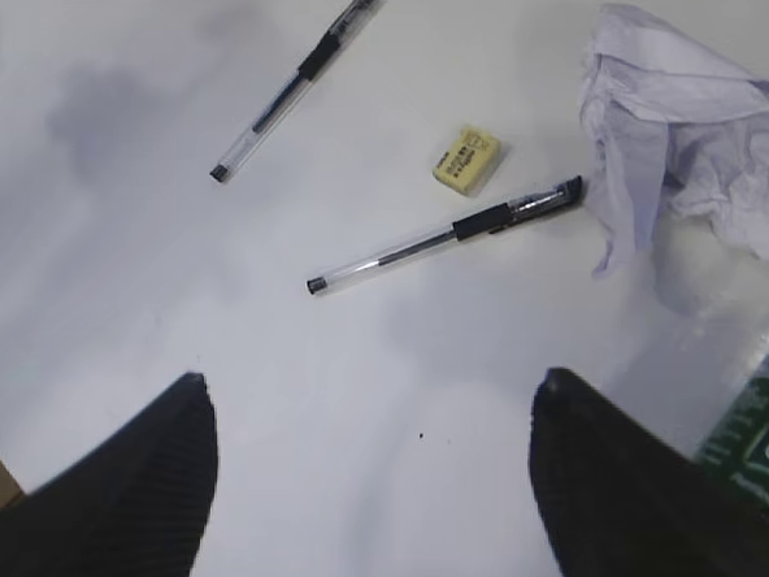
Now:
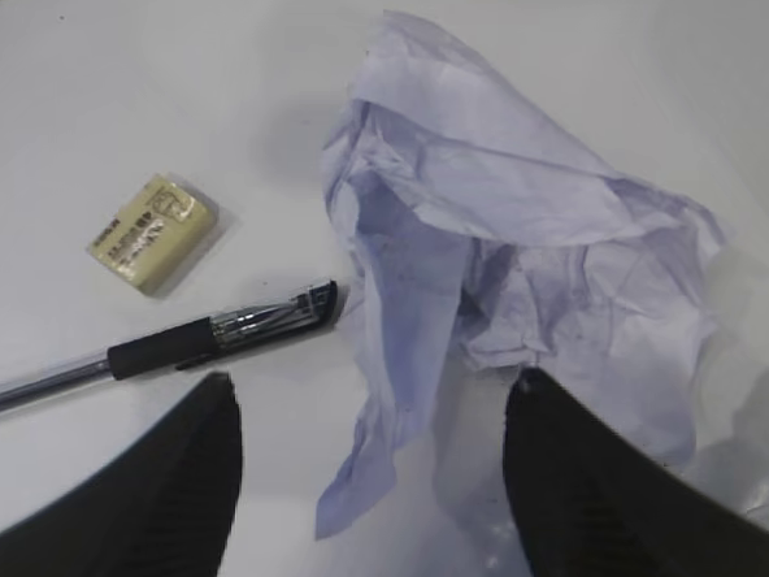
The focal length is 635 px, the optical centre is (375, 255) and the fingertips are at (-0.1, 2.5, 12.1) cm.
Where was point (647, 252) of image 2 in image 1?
out of view
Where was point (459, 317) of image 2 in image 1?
[665, 185]
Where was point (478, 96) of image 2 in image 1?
[667, 44]
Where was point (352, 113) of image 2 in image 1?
[592, 63]
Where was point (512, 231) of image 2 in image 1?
[695, 116]
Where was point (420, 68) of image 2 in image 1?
[631, 32]
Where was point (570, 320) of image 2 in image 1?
[741, 179]
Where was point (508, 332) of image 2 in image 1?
[699, 190]
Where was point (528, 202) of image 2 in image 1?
[703, 100]
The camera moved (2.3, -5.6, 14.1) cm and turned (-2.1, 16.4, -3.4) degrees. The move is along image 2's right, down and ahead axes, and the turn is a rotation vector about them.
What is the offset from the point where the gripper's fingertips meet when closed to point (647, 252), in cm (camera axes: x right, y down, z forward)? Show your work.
Same point in image 1: out of view, so can't triangulate
Depth ≈ 19.3 cm
Right of the camera = (x − centre x) × depth ÷ focal length = (647 − 375) × 19.3 ÷ 635 = 8.3 cm
Down from the camera = (y − centre y) × depth ÷ focal length = (252 − 255) × 19.3 ÷ 635 = -0.1 cm
Offset = (right, down, depth) − fingertips = (8.3, -0.1, 19.3) − (-0.1, 2.5, 12.1) = (8.4, -2.6, 7.2) cm
Is that point where the fingertips would close? no
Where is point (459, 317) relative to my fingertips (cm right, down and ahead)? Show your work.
Same point in image 1: (665, 185)
Lens distortion: small
Without the rotation = (665, 185) rotated by (2.1, -16.4, 3.4) degrees = (471, 179)
Disparity in y = 179 − 317 = -138 px
Pixels from centre = 179 − 255 = -76 px
Depth = (focal length × move down − pixels from centre × move ahead) ÷ disparity = (635 × (-5.6) − (-76) × 14.1) ÷ (-138) = (-3556 − (-1071.6)) ÷ (-138) = -2484.4 ÷ (-138) = 18.0 cm
Right of the camera = (x − centre x) × depth ÷ focal length = (459 − 375) × 18.0 ÷ 635 = 2.4 cm
Down from the camera = (y − centre y) × depth ÷ focal length = (317 − 255) × 18.0 ÷ 635 = 1.8 cm
Offset = (right, down, depth) − fingertips = (2.4, 1.8, 18.0) − (-0.1, 2.5, 12.1) = (2.5, -0.7, 5.9) cm
Is that point where the fingertips would close? no
